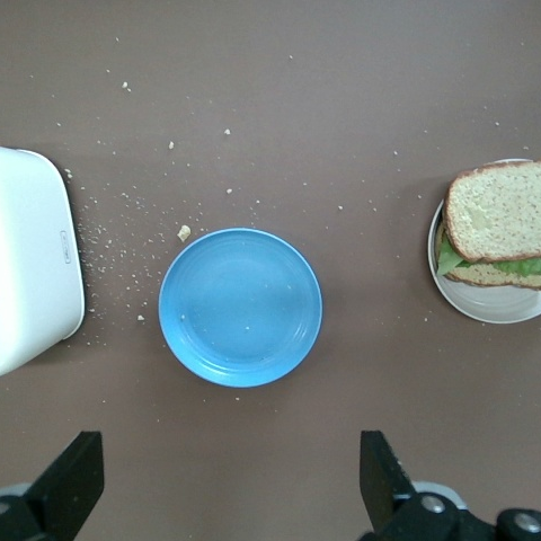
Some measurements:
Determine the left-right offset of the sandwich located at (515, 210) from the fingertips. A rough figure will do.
For the sandwich located at (515, 210): 29 cm to the right.
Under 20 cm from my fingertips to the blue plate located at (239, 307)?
No.
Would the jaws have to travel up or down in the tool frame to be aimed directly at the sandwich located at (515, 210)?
In the gripper's frame, the vertical direction toward the sandwich located at (515, 210) is up.
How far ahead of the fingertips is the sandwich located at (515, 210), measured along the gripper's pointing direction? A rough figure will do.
Around 32 cm to go.
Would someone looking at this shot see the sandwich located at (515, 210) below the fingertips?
No.
